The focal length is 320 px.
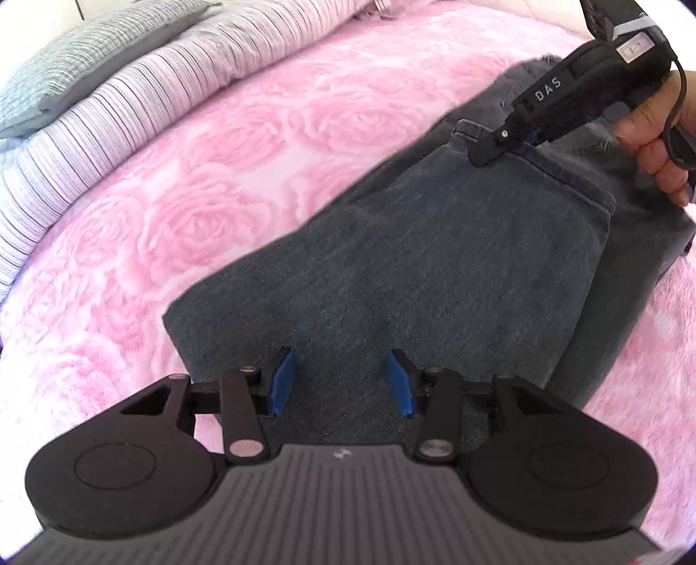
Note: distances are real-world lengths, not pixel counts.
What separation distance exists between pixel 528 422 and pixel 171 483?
0.08 metres

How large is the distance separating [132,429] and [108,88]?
0.41 m

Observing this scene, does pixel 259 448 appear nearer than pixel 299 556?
No

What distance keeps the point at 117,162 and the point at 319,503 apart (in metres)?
0.41

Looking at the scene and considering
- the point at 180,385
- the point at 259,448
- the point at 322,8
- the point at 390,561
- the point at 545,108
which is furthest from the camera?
the point at 322,8

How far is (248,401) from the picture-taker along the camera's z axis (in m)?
0.08

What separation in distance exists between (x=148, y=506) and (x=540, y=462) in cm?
7.4

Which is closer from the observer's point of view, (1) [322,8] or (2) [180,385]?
(2) [180,385]

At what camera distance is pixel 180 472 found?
48 mm

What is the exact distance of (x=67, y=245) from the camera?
0.817ft

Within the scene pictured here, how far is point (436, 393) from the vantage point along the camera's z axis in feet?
0.28

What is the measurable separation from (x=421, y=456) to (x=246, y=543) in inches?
1.51

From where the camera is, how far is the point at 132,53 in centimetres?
28.1

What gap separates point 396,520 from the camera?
1.64 inches

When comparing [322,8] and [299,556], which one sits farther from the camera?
[322,8]

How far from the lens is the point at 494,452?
0.06 meters

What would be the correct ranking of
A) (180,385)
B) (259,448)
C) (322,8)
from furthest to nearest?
1. (322,8)
2. (180,385)
3. (259,448)

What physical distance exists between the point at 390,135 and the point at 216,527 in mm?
332

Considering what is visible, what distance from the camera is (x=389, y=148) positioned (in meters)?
0.29

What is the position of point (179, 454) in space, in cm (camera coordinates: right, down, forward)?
(-3.3, 3.4, 5.3)

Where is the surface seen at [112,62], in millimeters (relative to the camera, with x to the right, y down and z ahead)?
(-305, -294, 265)

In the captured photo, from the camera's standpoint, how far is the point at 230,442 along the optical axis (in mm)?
61

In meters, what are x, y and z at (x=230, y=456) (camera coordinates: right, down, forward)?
(-0.023, 0.035, 0.057)
